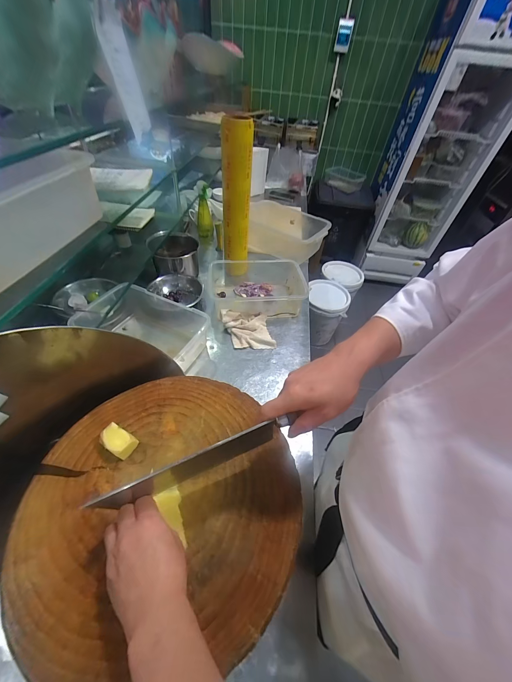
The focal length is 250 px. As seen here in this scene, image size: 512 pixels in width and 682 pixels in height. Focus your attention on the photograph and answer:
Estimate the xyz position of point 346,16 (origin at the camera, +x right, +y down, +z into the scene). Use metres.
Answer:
(0.549, -1.968, 1.519)

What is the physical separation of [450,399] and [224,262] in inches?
29.84

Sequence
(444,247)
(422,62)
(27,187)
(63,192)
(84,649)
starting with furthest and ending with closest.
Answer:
(444,247) → (422,62) → (63,192) → (27,187) → (84,649)

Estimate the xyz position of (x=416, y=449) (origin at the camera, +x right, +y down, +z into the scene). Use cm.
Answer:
(14.8, 10.0, 23.2)

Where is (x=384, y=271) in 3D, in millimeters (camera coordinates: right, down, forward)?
(1060, -579, 2074)

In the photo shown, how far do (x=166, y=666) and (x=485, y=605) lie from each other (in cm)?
23.5

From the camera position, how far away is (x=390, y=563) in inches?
8.06

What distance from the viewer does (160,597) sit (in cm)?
24.5

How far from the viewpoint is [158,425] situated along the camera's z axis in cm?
45.9

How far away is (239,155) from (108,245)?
0.591m

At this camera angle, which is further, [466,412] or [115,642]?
[115,642]

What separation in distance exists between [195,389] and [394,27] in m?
2.539

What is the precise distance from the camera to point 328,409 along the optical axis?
302 mm

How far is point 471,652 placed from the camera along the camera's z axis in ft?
0.436

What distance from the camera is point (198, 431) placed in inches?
17.93

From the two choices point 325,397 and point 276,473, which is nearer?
point 325,397

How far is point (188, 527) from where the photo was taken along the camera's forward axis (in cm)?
36.7

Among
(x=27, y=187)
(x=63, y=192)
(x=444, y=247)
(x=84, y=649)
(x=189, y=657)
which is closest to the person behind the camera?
(x=189, y=657)

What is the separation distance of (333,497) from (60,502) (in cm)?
40.5

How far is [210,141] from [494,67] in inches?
59.74

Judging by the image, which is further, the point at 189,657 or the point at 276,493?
the point at 276,493

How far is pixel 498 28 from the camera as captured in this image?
1145 millimetres

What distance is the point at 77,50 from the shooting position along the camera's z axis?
1.565ft
